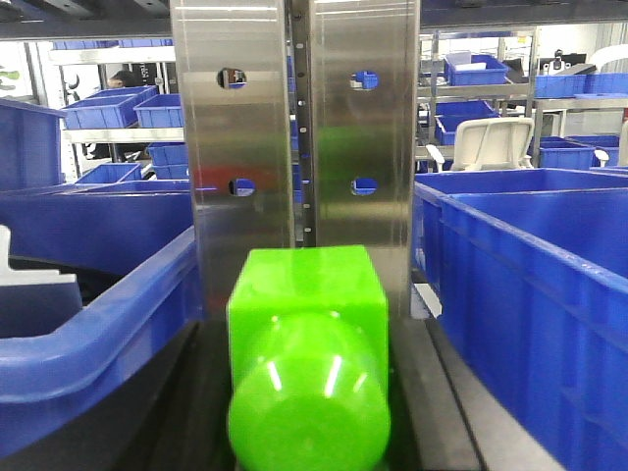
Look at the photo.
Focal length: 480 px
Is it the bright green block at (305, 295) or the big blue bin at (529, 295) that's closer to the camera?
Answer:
The bright green block
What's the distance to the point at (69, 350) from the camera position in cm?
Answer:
13.7 cm
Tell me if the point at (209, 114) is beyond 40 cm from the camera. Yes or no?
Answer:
No
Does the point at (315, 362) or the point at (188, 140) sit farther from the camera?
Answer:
The point at (188, 140)
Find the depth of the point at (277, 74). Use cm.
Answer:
18.9 cm
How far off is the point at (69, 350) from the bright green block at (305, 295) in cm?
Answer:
8.3 cm
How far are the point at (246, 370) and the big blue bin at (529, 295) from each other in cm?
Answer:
28.5 cm
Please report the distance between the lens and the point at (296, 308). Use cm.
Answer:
9.1 cm
